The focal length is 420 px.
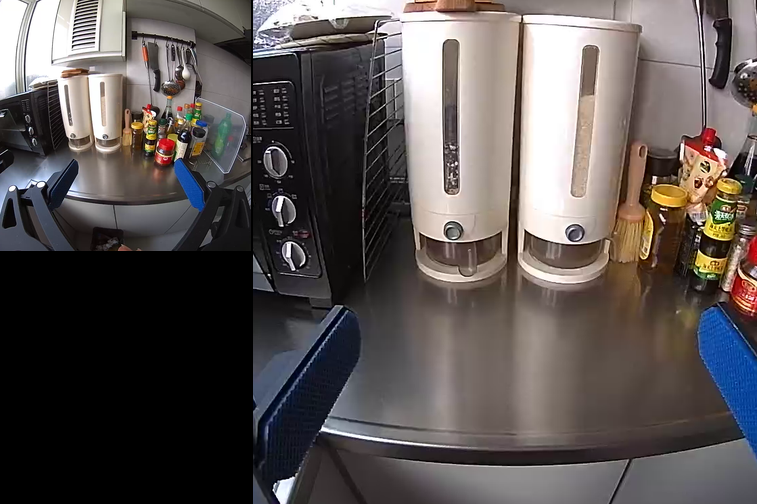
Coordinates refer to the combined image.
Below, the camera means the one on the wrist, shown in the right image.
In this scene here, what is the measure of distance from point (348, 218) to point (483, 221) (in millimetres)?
203

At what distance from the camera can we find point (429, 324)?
0.552 metres

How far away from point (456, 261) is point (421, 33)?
1.091 feet

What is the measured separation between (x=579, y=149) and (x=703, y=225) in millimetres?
256

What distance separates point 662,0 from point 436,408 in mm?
700

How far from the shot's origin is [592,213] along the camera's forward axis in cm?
58.6

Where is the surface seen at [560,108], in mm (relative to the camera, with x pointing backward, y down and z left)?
(-511, -184, -71)

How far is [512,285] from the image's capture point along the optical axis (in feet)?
2.097

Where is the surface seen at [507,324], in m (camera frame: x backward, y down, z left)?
(-0.559, 0.099, -0.003)

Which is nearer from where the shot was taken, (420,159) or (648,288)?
(420,159)

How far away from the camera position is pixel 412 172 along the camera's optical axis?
57.8 cm

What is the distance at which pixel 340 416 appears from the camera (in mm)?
407

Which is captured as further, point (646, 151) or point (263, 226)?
point (646, 151)

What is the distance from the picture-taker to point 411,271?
0.663 m

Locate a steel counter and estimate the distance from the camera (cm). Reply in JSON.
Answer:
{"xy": [519, 364], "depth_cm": 49.4}

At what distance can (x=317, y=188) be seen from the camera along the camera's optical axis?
1.577ft

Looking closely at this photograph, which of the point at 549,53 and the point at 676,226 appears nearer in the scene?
the point at 549,53

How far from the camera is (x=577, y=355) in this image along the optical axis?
0.508 metres
